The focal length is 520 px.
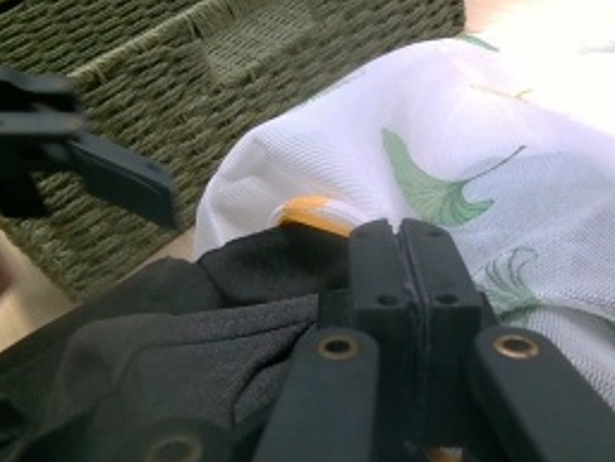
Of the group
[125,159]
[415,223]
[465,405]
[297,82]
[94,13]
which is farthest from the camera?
[94,13]

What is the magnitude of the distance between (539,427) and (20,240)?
30.5 cm

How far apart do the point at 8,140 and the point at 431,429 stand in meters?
0.161

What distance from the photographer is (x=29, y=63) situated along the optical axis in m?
0.493

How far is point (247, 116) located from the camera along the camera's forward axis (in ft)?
1.132

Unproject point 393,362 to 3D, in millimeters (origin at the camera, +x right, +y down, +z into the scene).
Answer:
(13, 20, 79)

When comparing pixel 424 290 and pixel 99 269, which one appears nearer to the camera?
pixel 424 290

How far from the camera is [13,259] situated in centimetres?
38.7

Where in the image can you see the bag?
(585, 185)

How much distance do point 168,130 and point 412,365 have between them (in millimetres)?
271

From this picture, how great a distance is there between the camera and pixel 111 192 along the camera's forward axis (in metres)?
0.191

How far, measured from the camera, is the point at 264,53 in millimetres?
336

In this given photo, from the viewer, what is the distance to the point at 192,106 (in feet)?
1.055

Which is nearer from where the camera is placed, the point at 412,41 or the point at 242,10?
the point at 242,10

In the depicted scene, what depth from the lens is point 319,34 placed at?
0.354m

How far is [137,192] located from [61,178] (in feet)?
0.428

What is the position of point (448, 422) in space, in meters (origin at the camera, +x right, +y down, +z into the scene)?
(0.022, 0.030, 0.079)

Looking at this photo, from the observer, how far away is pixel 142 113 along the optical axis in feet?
1.003
